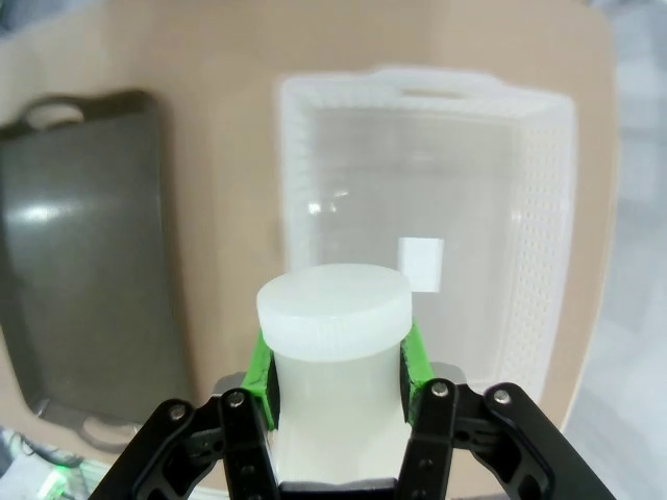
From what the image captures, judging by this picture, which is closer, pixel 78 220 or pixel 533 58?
pixel 533 58

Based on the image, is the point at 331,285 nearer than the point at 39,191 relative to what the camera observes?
Yes

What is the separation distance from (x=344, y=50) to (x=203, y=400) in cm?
37.9

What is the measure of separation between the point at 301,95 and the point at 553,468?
0.828ft

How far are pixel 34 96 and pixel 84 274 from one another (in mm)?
216

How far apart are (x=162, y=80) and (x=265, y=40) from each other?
103 millimetres

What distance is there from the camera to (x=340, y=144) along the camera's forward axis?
12.23 inches

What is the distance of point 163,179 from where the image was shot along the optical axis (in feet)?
1.055

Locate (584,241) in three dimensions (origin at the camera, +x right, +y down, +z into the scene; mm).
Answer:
(256, -18, 328)

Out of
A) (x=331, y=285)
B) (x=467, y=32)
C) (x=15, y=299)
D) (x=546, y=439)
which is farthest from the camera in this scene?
(x=15, y=299)

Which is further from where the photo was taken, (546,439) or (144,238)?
(144,238)

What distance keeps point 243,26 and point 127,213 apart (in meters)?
0.206

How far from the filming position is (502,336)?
1.151 feet

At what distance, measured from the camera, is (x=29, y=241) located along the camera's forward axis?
0.335 meters

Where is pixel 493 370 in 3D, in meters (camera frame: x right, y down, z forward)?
(0.166, 0.116, 0.360)

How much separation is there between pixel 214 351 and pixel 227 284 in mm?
75

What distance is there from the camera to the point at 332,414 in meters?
0.121

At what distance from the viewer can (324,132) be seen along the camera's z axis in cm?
30.8

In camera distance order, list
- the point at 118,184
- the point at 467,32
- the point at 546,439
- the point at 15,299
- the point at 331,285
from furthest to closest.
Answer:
the point at 15,299
the point at 118,184
the point at 467,32
the point at 331,285
the point at 546,439

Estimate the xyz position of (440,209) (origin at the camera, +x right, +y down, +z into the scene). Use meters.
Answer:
(0.094, -0.043, 0.323)

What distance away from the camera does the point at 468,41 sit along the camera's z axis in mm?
283

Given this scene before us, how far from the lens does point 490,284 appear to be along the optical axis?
1.113 feet

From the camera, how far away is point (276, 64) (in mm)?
295
